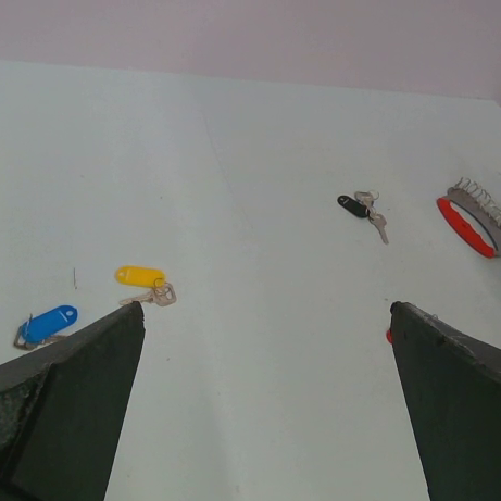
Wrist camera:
Input: Relative to the gripper, is the yellow-tagged key positioned on the left or the right in this image?
Output: left
Input: Going sideways, which direction moves the gripper away from the blue tag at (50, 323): right or left?
Output: right
